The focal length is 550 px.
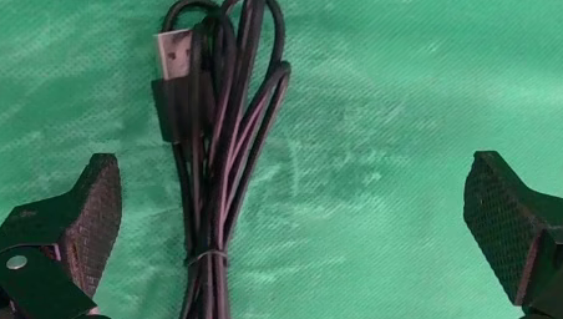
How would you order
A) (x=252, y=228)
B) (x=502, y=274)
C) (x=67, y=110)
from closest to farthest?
(x=502, y=274)
(x=67, y=110)
(x=252, y=228)

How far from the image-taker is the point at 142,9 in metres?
0.154

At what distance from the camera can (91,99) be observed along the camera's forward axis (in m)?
0.155

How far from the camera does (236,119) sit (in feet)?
0.519

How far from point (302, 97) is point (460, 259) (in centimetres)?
8.8

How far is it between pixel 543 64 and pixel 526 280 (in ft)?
0.341

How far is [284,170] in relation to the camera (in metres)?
0.176

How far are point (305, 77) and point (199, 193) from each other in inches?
1.94

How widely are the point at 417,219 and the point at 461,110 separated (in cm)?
4.1

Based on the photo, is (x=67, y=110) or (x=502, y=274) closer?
(x=502, y=274)

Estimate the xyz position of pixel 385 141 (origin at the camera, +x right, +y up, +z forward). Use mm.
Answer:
(35, 6, 184)

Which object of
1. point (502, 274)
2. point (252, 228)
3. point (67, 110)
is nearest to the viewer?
point (502, 274)

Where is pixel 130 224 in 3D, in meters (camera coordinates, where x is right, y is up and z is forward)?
(-0.047, -0.020, 0.167)

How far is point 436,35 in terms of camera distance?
0.181 meters

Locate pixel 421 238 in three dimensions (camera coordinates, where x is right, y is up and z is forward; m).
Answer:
(0.050, -0.028, 0.197)

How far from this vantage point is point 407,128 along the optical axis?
18.6cm

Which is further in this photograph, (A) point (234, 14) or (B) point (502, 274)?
(A) point (234, 14)

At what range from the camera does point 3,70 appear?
0.482ft

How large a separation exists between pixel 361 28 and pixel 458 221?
3.13 inches

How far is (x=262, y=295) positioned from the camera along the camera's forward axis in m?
0.185

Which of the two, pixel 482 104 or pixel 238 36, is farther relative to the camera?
pixel 482 104

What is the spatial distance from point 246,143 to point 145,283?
0.056m

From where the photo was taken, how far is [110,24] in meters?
0.152
